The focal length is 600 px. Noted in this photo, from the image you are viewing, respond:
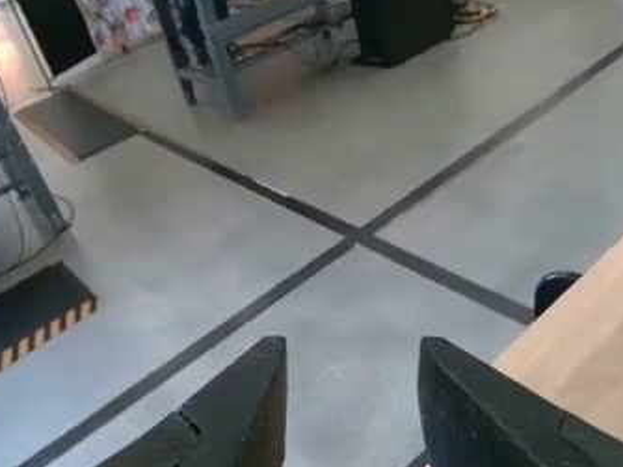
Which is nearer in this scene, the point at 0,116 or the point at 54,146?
the point at 0,116

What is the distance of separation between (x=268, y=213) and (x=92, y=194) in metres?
1.135

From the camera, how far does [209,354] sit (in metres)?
2.021

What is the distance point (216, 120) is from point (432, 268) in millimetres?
2021

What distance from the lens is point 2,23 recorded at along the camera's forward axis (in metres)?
5.131

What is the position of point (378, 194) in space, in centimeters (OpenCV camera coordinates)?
(29.1, -16.7, 264.1)

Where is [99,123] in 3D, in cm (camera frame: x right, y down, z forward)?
(-144.5, -74.4, 411.5)

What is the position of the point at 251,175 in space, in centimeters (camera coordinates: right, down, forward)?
(-29.6, -28.3, 301.4)

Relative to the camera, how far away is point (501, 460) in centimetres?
7.1

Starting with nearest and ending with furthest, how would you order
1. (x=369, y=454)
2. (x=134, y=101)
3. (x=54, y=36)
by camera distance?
(x=369, y=454) → (x=134, y=101) → (x=54, y=36)

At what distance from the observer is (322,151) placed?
3066mm

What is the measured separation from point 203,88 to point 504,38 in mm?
2007

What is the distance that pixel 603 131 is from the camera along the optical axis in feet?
8.804

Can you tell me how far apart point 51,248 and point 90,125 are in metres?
1.528

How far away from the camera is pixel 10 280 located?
267.7cm

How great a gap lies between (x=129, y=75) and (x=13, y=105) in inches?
39.88

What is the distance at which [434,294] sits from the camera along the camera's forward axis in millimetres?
2029

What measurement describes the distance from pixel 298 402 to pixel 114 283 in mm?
1106

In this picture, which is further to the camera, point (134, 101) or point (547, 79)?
point (134, 101)

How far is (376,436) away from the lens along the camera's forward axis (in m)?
1.608

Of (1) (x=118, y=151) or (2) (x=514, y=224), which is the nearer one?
(2) (x=514, y=224)

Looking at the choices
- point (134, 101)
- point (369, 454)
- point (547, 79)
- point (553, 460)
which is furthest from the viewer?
point (134, 101)

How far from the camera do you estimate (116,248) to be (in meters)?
2.726
